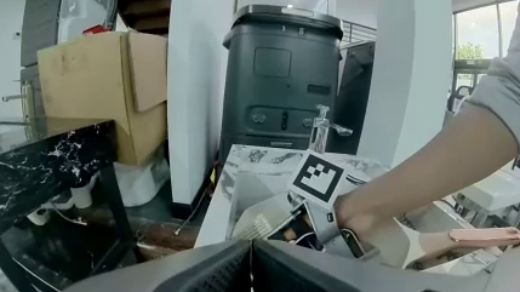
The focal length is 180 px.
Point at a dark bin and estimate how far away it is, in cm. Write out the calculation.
Pixel: (281, 80)
Edges: (225, 84), (337, 87)
Apparent size = √((337 − 225)² + (87 − 84)²) = 112 px
True size ≈ 53.8 cm
Depth = focal length × true size ÷ apparent size = 180 × 53.8 ÷ 112 = 86.5 cm
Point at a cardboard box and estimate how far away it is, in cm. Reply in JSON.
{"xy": [100, 86], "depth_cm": 50.3}
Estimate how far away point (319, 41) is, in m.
0.744
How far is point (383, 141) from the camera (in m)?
0.622
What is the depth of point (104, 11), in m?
0.972
